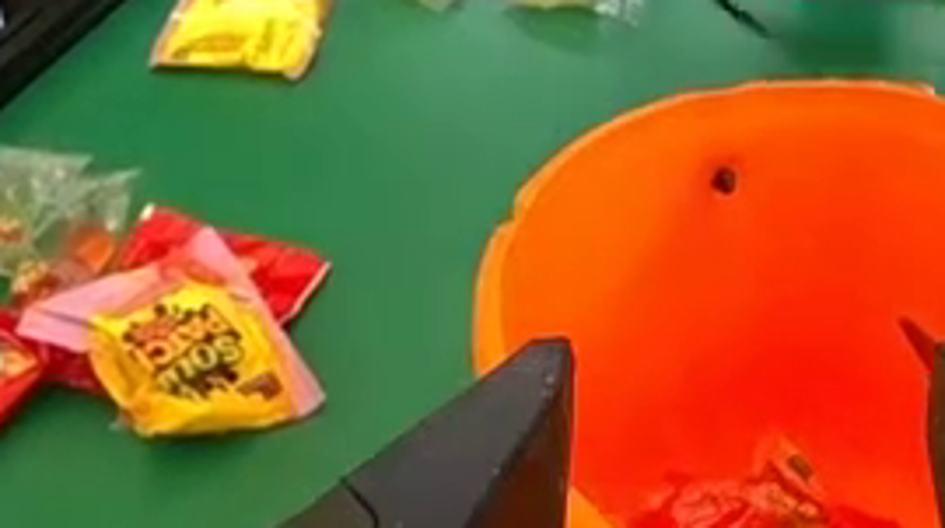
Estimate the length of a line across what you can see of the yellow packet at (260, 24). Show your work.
True size ≈ 7.4 cm
Endpoints: (173, 16), (323, 31)
Size in pixels = √((323 - 173)² + (31 - 16)²) = 151 px
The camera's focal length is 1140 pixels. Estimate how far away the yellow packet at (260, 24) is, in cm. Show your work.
Distance = focal length · true size / size in pixels = 1140 · 7.4 / 151 = 55.9 cm
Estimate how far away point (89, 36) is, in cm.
53.9
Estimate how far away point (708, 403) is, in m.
0.343
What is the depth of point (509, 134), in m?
0.502
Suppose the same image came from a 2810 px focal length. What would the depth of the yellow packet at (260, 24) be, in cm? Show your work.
Distance = focal length · true size / size in pixels = 2810 · 7.4 / 151 = 137.7 cm
